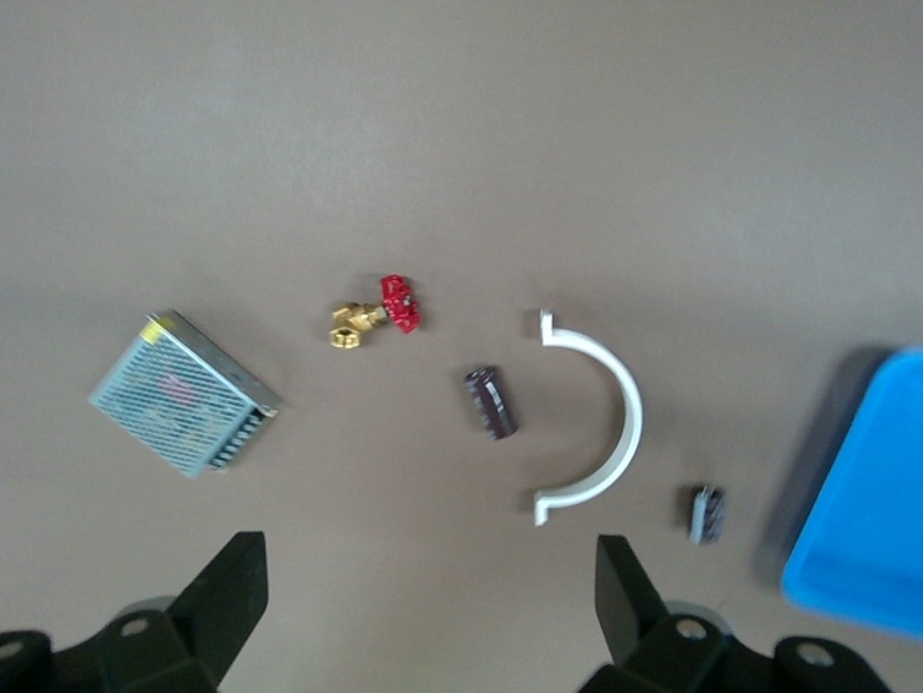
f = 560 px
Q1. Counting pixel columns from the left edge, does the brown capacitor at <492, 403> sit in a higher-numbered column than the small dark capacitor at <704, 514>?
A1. no

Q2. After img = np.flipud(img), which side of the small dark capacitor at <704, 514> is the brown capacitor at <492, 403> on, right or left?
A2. left

